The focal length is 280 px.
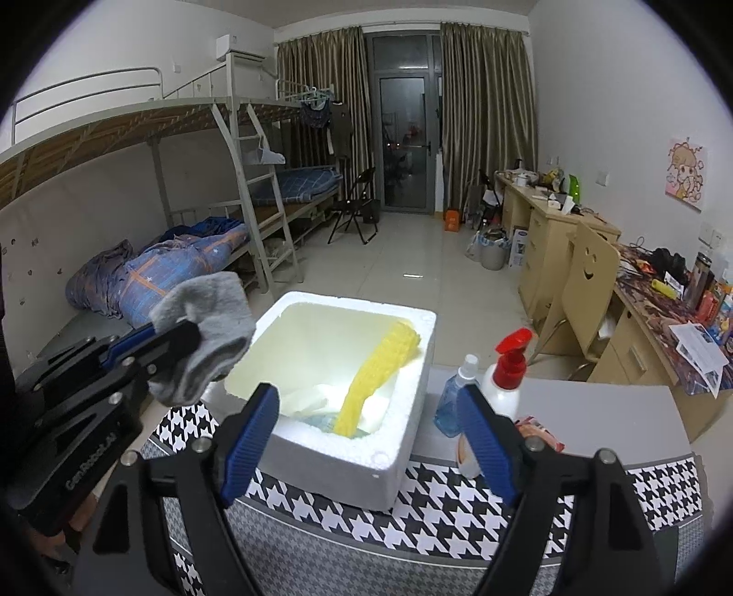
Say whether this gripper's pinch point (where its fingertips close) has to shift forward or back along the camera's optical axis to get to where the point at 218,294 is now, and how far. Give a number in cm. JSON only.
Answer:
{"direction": "forward", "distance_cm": 2.5}

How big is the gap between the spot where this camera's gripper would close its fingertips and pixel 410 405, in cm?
7.6

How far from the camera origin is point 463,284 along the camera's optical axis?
2.10 meters

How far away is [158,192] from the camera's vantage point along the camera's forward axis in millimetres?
1774

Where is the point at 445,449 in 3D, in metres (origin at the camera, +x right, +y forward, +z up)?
(0.099, 0.317, -0.174)

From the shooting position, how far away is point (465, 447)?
10.62 inches

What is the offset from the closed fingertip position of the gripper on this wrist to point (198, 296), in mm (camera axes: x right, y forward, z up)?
(-102, 17, 46)

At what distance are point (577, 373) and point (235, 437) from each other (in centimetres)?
138.9

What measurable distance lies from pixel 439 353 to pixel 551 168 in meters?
2.43

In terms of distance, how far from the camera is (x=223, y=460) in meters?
0.07

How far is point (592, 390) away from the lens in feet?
1.15

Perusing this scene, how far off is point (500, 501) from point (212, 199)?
3146 mm

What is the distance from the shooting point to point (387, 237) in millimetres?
2941

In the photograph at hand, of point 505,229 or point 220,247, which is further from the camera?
point 505,229

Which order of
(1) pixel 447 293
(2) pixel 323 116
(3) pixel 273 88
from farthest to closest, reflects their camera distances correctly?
(3) pixel 273 88, (2) pixel 323 116, (1) pixel 447 293

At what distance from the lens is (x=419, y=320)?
0.901 ft

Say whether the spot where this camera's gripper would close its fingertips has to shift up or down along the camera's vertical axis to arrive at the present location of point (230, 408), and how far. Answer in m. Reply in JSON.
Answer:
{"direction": "down", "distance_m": 0.039}

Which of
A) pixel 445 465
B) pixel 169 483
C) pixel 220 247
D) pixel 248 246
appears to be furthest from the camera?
pixel 248 246

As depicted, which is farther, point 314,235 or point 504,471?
point 314,235

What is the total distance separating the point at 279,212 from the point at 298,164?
2109 mm

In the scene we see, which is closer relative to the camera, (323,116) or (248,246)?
(248,246)

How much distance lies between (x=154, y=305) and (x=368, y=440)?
1204 millimetres

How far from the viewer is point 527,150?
259.4cm

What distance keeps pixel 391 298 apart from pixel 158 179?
2257 mm

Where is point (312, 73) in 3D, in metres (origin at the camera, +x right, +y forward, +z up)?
(-0.725, 2.660, 3.166)

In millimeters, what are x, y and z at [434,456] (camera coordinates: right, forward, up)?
(85, 311, -180)

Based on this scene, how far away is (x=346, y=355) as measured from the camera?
333 mm
